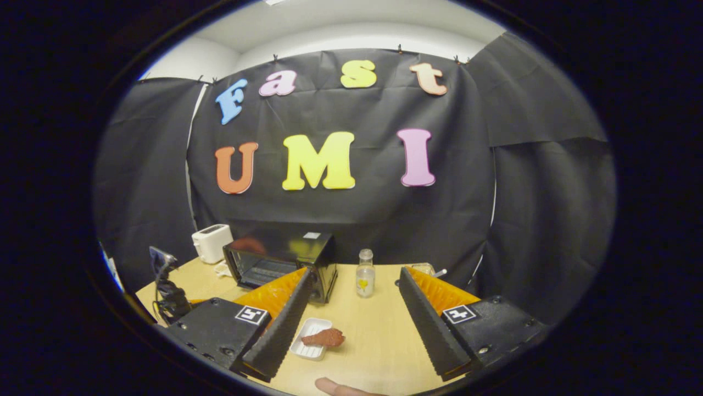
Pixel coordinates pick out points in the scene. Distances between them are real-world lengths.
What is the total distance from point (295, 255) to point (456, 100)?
1.06 metres

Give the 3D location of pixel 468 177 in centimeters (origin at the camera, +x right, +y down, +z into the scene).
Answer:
(55.8, -13.5, 70.8)

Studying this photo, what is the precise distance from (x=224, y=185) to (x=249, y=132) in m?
0.36

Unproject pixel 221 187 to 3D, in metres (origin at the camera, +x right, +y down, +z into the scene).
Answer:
(-0.766, -0.098, 0.810)

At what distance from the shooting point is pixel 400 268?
729mm

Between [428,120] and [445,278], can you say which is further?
[445,278]

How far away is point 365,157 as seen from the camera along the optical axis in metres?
0.77

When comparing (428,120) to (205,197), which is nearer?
(428,120)

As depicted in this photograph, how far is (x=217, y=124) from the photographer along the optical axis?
726 mm

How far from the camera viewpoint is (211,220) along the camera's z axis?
0.85 m

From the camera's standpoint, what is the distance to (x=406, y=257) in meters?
0.81

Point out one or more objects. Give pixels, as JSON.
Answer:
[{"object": "dish", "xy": [308, 351]}, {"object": "oven", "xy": [280, 264]}]

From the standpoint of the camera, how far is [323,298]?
0.46 metres

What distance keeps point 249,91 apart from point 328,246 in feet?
3.58

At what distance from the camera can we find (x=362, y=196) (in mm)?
795

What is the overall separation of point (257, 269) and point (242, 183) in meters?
0.53

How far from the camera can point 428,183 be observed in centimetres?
74.9
